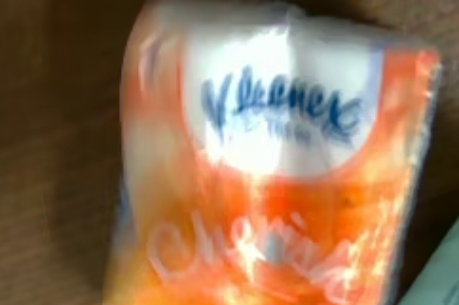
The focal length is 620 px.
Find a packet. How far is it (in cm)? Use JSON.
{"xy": [277, 97], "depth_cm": 9.2}
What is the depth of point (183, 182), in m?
0.10
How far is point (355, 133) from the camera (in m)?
0.10
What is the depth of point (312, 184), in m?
0.10
